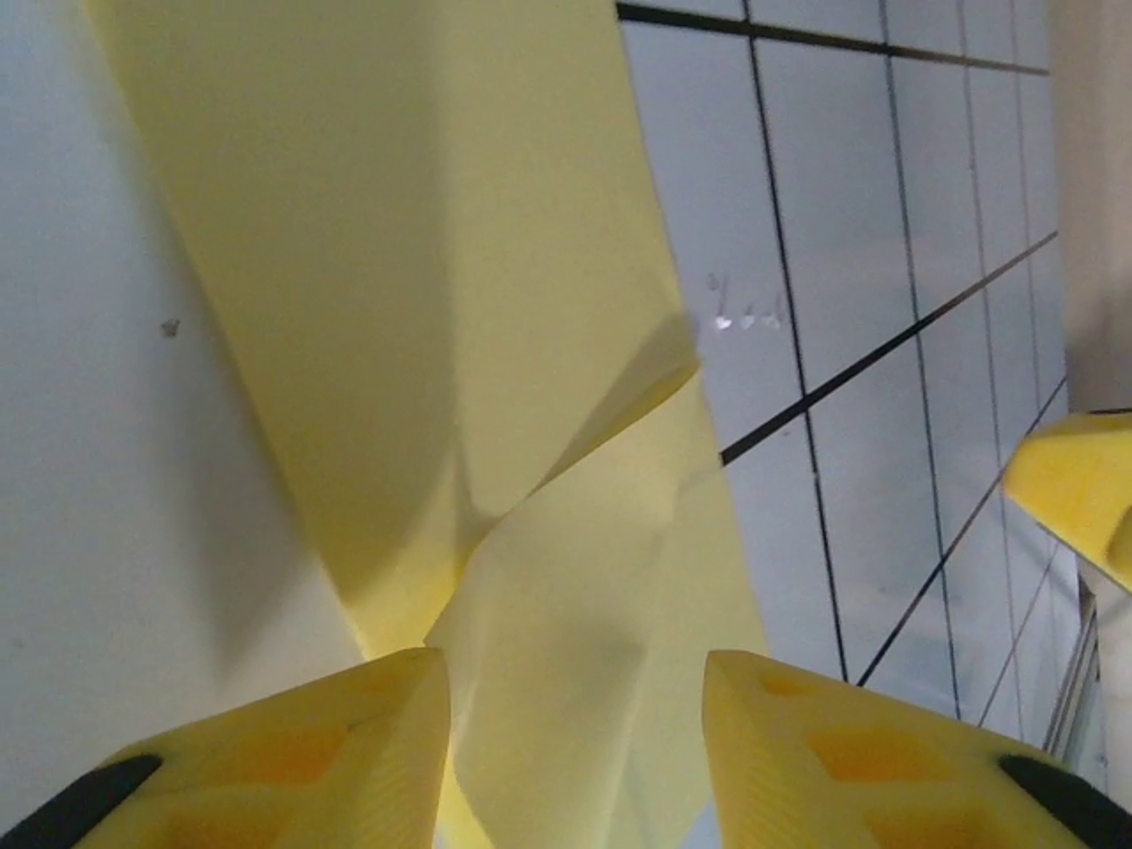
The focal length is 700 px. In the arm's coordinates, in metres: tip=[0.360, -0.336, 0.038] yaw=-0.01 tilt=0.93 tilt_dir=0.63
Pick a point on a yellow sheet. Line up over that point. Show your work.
Yellow sheet: pixel (407, 184)
Where the gripper would land: (454, 647)
Gap right in the picture ~ -0.011 m
Gap up in the picture ~ 0.072 m
Picture right, in the arm's axes = (cos(yaw), sin(yaw)) = (cos(-0.01), sin(-0.01)) = (1.000, -0.010)
Picture up, in the arm's axes = (-sin(yaw), cos(yaw)) = (0.010, 1.000)
Move = gap right * picture right + gap up * picture up = -0.011 * (1.000, -0.010) + 0.072 * (0.010, 1.000) = (-0.010, 0.072) m
New position = tip + move = (0.360, -0.336) + (-0.010, 0.072) = (0.350, -0.264) m
Distance to move = sqrt((-0.010)**2 + 0.072**2) = 0.073 m
Lined up before moving (within 0.02 m)? 0.073 >= 0.02, so no
